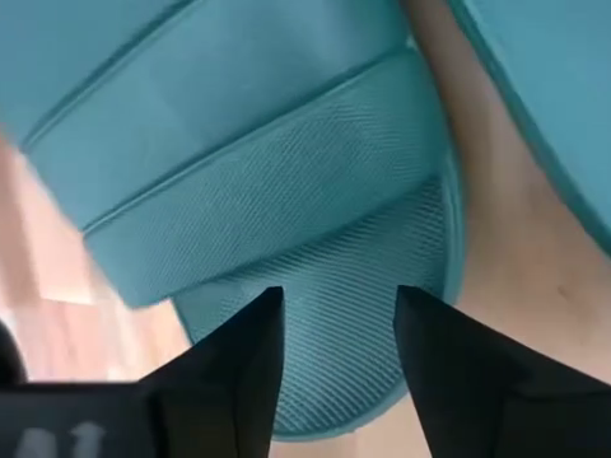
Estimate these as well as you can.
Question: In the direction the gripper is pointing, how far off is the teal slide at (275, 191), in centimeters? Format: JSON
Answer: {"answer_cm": 0.9}

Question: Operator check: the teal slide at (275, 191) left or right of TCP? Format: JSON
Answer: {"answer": "left"}

